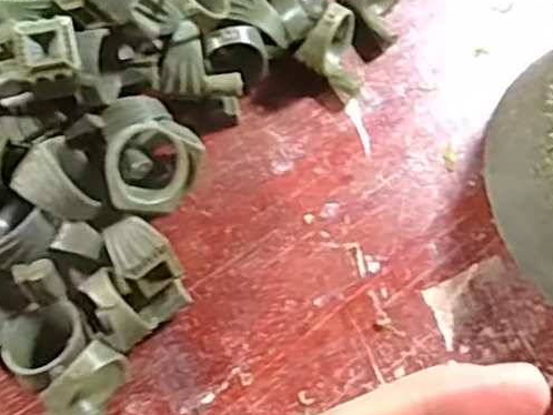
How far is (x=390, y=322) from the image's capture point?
22.7 centimetres

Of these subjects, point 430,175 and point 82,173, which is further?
point 430,175

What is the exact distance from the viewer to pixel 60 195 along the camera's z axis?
0.197 meters

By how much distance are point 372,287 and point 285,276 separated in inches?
1.08

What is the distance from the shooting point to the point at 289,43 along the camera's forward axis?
23.4 cm

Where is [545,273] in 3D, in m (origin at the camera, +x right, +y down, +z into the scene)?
(0.083, 0.019, 0.229)

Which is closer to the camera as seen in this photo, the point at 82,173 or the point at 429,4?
the point at 82,173

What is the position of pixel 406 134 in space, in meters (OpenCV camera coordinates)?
(0.045, -0.026, 0.246)

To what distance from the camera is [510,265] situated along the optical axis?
237 millimetres

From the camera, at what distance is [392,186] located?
0.240m

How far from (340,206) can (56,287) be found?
0.093 meters

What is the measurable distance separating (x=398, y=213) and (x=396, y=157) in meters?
0.020

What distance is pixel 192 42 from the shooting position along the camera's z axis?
221 millimetres

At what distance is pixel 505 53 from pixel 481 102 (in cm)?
2.4

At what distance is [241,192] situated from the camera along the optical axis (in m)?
0.234

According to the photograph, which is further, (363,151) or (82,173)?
(363,151)

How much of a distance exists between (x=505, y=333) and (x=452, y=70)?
0.092 meters

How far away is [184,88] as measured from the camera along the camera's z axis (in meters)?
0.224

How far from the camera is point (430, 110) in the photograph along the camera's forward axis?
249 millimetres

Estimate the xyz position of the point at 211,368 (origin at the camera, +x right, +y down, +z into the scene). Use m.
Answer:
(-0.020, 0.047, 0.219)
